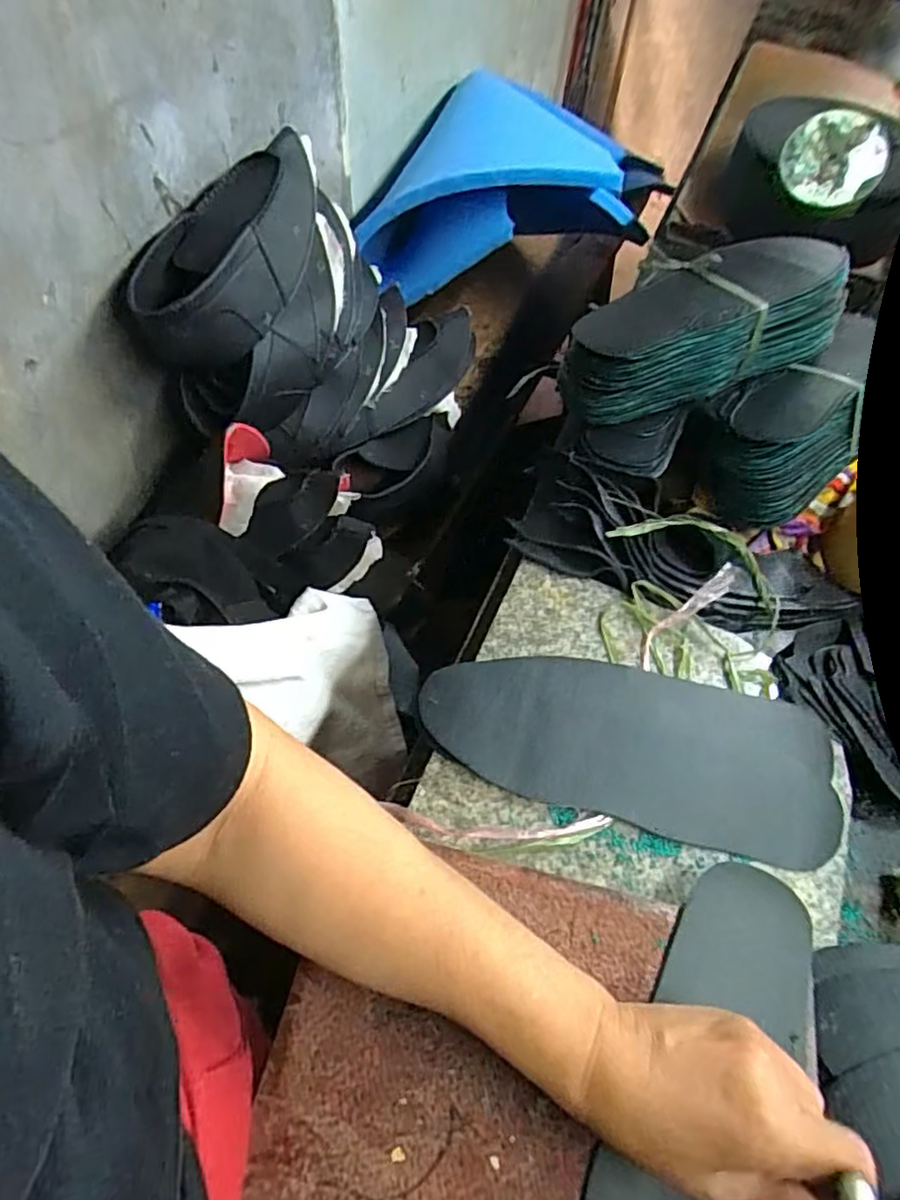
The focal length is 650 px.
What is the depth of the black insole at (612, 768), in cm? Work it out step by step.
Opposite edges: (419, 694), (841, 801)
Physical span: about 30.0 cm
Apparent span = sqrt((841 - 419)^2 + (801 - 694)^2) = 435 px
Depth = focal length * physical span / apparent span = 650 * 30.0 / 435 = 44.8 cm
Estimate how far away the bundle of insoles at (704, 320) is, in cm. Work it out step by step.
Opposite edges: (559, 380), (848, 273)
Physical span: about 26.9 cm
Apparent span = sqrt((848 - 559)^2 + (380 - 273)^2) = 308 px
Depth = focal length * physical span / apparent span = 650 * 26.9 / 308 = 56.8 cm
